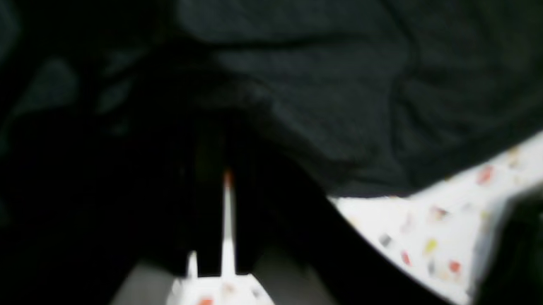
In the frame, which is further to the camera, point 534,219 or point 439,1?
point 534,219

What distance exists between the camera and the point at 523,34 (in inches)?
7.68

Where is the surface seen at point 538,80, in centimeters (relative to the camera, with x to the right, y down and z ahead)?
(13.8, -3.8, 22.2)

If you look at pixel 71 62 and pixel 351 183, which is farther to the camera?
pixel 351 183

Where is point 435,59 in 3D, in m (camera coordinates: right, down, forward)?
(0.067, -0.038, 0.170)

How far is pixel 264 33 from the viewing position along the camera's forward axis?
0.402 ft

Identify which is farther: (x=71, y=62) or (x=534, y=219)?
(x=534, y=219)

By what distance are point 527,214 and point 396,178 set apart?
133mm

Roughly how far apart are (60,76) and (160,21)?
3.1 centimetres

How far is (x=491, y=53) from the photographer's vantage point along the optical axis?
0.19 meters

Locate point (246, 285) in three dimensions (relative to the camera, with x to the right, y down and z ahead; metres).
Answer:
(-0.012, 0.059, 0.173)

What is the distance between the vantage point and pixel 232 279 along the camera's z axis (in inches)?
6.56

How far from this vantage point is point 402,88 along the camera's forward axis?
16.8 centimetres

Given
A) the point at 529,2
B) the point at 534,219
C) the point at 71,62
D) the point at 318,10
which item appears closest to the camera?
the point at 71,62

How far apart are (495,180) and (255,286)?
6.68 inches

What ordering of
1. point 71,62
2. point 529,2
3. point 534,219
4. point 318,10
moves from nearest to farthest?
1. point 71,62
2. point 318,10
3. point 529,2
4. point 534,219

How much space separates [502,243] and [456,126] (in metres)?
0.13

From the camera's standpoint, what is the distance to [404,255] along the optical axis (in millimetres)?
239

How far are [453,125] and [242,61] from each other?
126 mm

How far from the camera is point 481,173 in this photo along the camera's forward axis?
9.56 inches

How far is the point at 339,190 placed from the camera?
0.17m

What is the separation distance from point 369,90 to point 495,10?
6.9 cm

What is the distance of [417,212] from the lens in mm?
225
